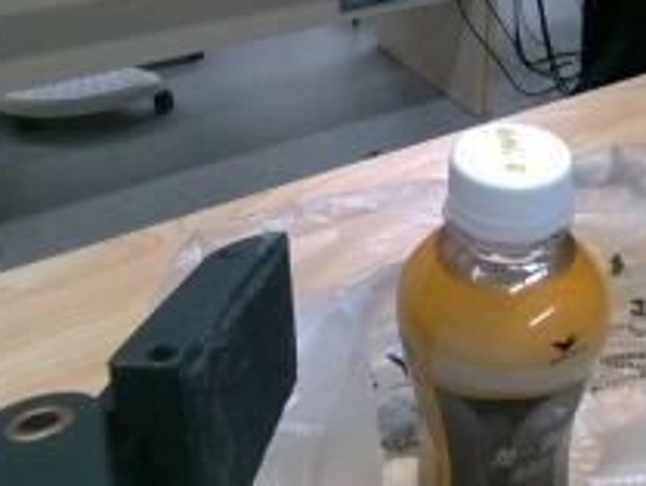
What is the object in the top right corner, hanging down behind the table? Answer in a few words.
Dark, tangled cables
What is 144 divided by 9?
144 divided by 9 is 16.
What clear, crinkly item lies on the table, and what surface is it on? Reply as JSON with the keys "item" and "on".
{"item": "plastic bag", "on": "wooden table"}
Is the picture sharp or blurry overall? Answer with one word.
Blurry
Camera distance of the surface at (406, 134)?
approximately 1.70 meters
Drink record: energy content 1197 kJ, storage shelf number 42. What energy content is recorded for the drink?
The recorded energy content of the drink is 1197 kJ.
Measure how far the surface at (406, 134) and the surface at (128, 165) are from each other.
approximately 0.67 meters
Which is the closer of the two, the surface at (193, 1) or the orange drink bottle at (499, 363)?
the orange drink bottle at (499, 363)
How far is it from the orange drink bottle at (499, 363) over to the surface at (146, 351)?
approximately 0.11 meters
